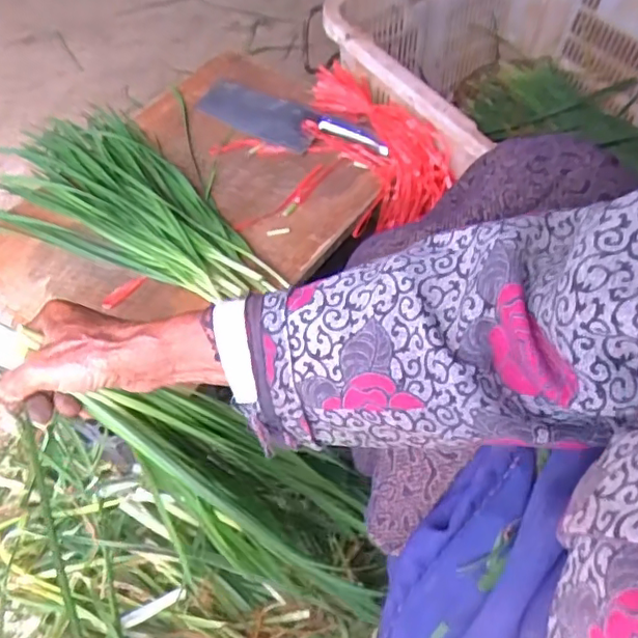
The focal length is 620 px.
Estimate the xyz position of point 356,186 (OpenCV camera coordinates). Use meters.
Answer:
(0.048, -0.171, 0.794)

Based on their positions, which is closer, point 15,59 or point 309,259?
point 309,259

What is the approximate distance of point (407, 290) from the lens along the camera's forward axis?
0.360 m

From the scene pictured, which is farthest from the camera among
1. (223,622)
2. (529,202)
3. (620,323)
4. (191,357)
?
(223,622)

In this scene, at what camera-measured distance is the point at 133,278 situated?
0.703 metres

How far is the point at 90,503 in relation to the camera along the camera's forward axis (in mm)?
667

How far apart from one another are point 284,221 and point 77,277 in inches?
9.80

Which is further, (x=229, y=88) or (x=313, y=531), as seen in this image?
(x=229, y=88)

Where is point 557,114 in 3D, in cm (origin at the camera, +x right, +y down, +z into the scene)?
(42.2, -36.2, 108.9)

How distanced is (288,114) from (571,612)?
740mm

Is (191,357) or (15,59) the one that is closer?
(191,357)

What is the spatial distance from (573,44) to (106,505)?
1.043m

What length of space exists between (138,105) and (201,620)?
1.163m

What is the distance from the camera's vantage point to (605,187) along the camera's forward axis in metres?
0.458

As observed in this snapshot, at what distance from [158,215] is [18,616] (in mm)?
464

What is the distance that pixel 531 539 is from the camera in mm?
345

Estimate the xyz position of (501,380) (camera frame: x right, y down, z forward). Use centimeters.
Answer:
(10.5, 3.5, 35.5)

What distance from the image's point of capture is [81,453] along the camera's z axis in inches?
27.48

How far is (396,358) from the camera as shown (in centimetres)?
35.9

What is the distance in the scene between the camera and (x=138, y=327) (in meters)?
0.408

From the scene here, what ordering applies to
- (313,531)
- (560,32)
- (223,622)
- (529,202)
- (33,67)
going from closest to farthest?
(529,202) < (223,622) < (313,531) < (560,32) < (33,67)

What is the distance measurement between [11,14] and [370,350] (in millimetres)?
1611

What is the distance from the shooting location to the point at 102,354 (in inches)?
15.81
